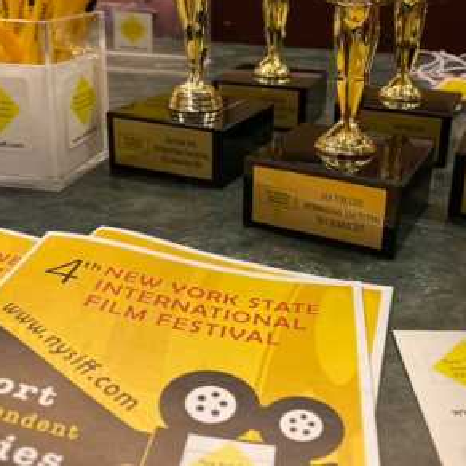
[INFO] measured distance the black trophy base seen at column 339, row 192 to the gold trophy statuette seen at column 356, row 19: 3.7 in
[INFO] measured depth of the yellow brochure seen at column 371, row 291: 18.9 in
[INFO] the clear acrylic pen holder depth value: 22.7 in
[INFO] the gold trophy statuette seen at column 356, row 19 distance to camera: 21.6 in
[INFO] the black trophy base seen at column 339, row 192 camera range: 20.9 in
